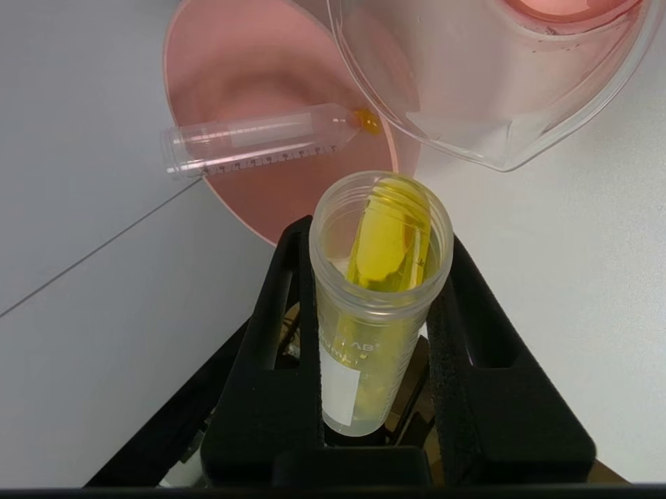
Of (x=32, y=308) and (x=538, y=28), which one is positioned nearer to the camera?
(x=538, y=28)

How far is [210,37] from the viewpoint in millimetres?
235

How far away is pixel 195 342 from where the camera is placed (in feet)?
2.261

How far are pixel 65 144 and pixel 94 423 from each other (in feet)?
1.336

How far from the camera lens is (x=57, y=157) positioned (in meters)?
0.296

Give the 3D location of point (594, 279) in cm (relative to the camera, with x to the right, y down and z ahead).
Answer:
(15.1, 1.7, 25.7)

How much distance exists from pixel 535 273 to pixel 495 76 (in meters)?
0.125

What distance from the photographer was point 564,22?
0.186 m

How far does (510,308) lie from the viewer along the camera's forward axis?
1.016 ft

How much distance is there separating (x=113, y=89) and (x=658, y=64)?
0.308 m

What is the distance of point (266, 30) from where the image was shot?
0.795ft

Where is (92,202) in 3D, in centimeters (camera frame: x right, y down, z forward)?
(-18.8, -3.7, 34.7)

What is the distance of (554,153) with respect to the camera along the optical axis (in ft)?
0.747

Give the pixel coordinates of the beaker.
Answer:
(494, 91)

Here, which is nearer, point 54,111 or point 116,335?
point 54,111

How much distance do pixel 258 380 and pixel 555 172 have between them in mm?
213

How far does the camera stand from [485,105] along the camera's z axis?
23.4cm

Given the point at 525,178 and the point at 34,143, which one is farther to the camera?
the point at 34,143
